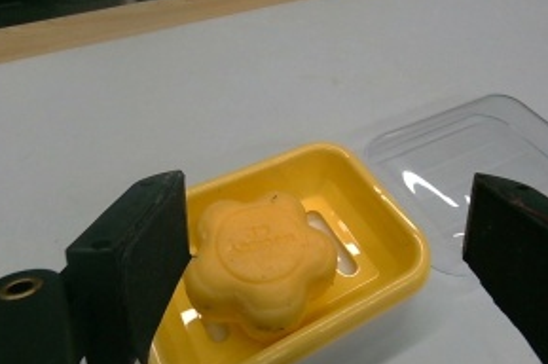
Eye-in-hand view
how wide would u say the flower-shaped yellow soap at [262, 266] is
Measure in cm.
5.5 cm.
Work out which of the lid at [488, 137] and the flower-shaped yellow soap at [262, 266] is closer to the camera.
The flower-shaped yellow soap.
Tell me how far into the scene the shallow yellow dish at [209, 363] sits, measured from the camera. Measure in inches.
6.9 in.
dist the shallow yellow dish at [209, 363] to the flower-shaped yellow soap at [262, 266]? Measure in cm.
5.2 cm.
